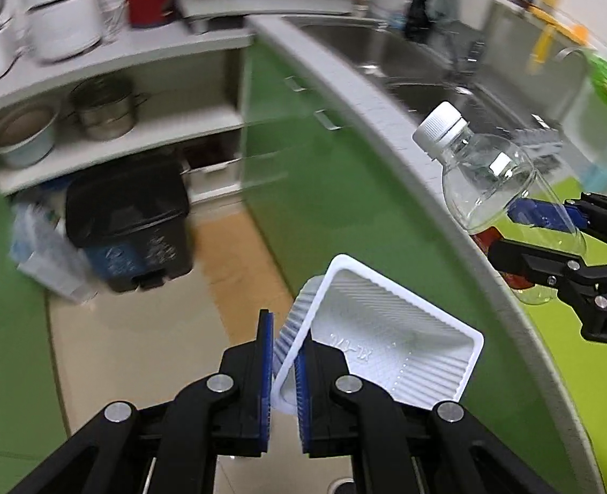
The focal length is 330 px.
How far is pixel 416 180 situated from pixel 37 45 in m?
1.017

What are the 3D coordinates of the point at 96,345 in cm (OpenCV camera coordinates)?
(-72.7, 35.7, 96.8)

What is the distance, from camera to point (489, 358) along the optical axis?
415mm

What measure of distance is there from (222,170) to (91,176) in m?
0.517

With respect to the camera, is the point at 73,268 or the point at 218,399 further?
the point at 73,268

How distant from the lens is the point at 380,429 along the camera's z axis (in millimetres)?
65

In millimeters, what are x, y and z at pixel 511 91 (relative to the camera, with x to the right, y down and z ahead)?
(583, -418, 702)

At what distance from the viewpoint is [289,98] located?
74.5 centimetres

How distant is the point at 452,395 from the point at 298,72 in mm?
700

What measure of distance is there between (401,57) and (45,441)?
1581 millimetres

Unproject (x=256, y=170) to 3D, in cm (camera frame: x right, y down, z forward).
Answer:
(-16.6, -27.0, 114.2)

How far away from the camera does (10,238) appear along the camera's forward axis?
29.66 inches

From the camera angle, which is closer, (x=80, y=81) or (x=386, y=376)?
(x=386, y=376)

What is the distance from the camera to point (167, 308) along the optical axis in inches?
43.59

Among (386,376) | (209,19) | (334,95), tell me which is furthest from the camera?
(209,19)

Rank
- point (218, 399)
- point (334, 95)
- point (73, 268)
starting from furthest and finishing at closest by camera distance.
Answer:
point (73, 268)
point (334, 95)
point (218, 399)

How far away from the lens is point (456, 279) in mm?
447

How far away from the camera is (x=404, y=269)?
0.563m

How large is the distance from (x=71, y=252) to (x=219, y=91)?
861 mm

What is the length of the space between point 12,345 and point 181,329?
0.593 metres

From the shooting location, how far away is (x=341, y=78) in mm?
586

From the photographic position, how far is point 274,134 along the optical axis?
2.960ft

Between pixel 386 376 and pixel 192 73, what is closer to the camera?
pixel 386 376
